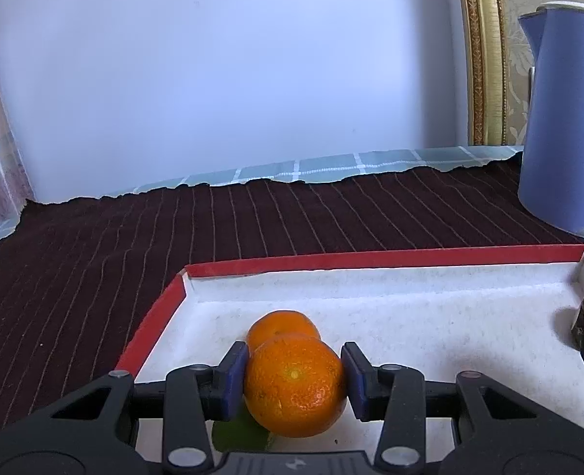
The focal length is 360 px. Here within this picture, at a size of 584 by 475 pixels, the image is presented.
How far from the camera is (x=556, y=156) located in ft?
0.946

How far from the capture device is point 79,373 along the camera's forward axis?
0.734ft

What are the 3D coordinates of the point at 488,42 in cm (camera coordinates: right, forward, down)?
(35.0, 51.9, -35.9)

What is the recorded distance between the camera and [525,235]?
301mm

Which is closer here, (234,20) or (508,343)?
(508,343)

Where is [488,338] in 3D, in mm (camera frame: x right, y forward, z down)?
(125, 202, 63)

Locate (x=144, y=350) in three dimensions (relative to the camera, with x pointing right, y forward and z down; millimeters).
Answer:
(-92, 205, 68)

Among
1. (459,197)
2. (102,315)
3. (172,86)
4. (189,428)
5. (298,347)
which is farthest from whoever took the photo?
(172,86)

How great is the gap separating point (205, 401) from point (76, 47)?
983 mm

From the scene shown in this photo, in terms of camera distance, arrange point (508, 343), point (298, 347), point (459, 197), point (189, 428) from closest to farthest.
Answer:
1. point (189, 428)
2. point (298, 347)
3. point (508, 343)
4. point (459, 197)

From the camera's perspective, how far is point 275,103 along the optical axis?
2.487 ft

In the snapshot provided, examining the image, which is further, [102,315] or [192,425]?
[102,315]

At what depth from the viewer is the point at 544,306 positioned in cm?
21.3

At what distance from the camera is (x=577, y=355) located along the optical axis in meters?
0.170

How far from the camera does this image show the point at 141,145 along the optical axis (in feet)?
2.772

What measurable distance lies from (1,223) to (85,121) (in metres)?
0.361

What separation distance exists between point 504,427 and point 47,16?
113.2cm

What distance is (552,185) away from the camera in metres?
0.302

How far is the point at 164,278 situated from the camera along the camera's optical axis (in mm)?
320

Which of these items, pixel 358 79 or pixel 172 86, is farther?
pixel 172 86

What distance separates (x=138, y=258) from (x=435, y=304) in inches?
11.32

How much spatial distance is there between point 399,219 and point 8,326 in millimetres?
417

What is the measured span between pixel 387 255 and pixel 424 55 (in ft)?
1.980
